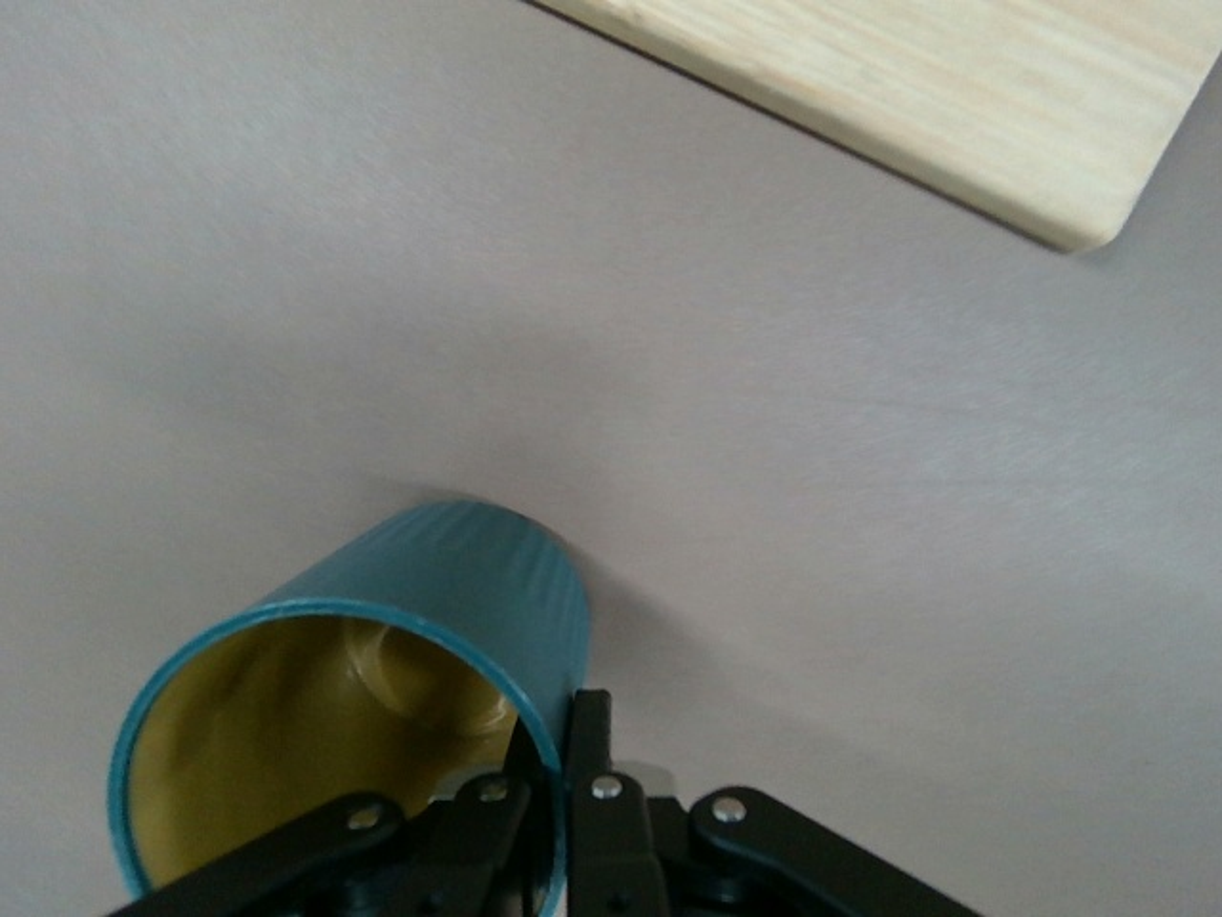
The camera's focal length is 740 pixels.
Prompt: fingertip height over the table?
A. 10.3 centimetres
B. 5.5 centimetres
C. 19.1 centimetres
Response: B

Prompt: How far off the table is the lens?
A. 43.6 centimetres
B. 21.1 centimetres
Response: B

